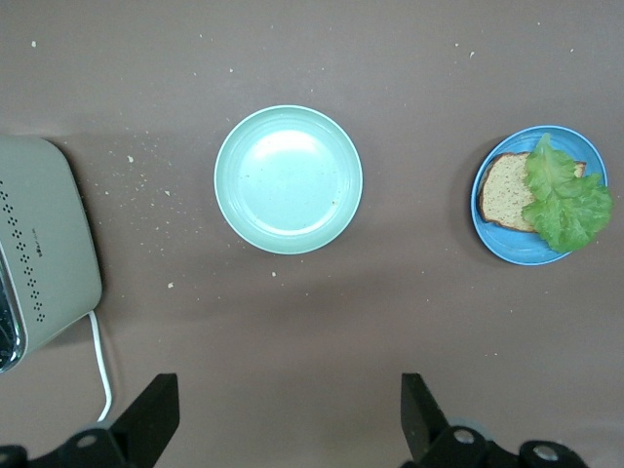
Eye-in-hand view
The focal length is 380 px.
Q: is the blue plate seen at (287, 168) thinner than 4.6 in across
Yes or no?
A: No.
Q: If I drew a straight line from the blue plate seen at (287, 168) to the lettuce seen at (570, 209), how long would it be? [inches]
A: 15.8 in.
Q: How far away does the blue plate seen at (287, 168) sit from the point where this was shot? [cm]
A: 52.0 cm.
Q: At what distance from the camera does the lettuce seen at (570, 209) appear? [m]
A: 0.527 m.
